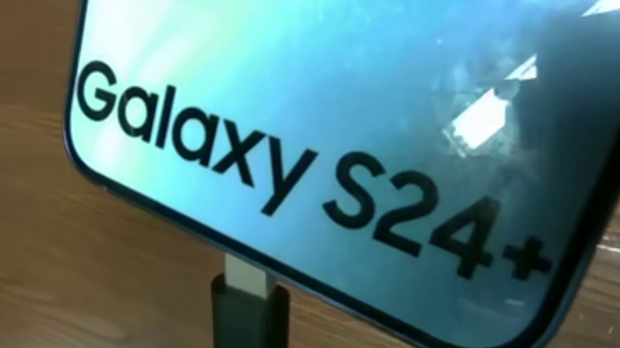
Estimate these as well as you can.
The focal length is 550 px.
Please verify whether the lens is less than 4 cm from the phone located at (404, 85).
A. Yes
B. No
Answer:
B. No
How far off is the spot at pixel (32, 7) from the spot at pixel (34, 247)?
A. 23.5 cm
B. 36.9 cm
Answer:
A. 23.5 cm
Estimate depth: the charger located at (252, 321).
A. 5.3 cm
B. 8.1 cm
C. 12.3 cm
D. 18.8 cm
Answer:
B. 8.1 cm
